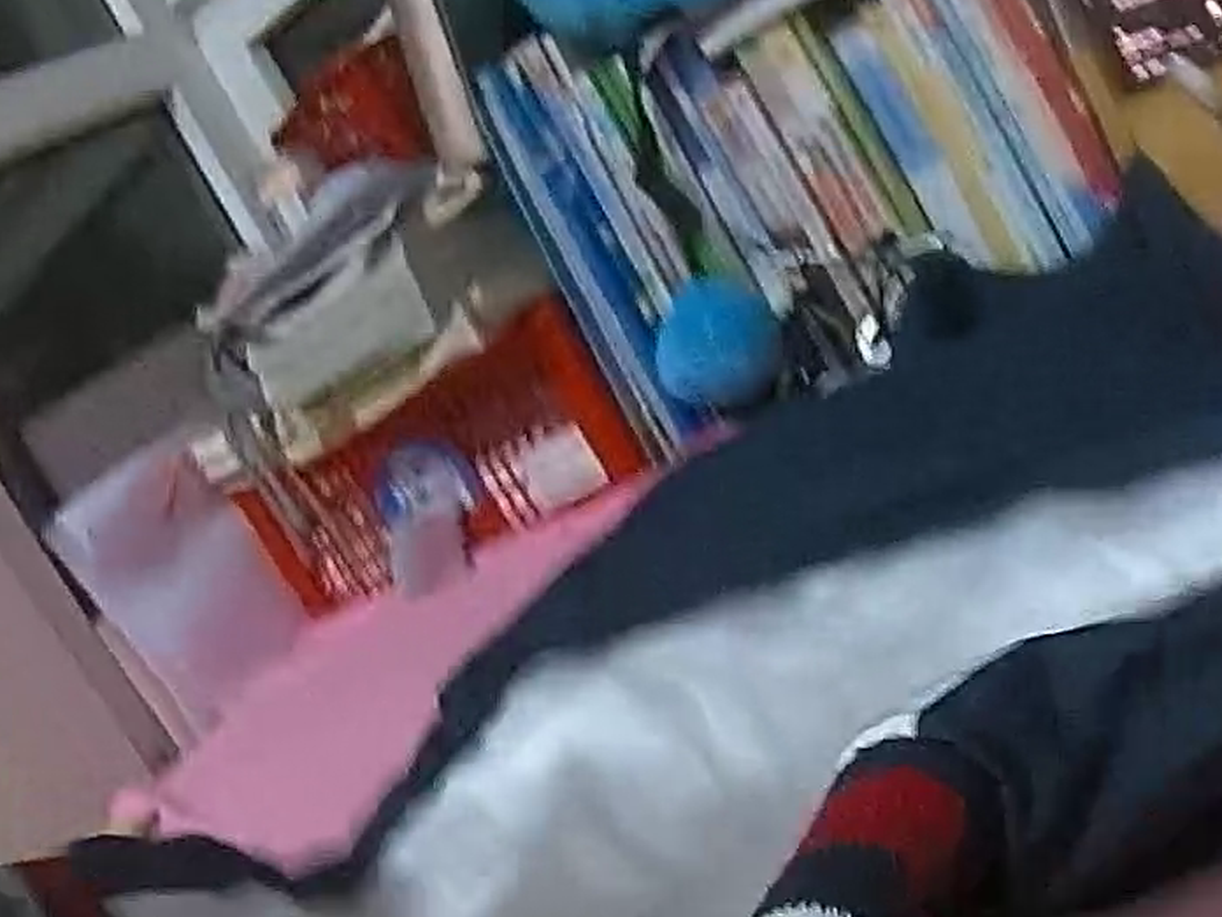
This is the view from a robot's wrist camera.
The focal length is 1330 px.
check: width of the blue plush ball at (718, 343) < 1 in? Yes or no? No.
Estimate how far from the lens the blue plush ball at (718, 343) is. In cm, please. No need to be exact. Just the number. 75
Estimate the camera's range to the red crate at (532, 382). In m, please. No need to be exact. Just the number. 0.84
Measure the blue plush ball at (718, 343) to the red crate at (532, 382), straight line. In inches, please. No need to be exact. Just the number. 6
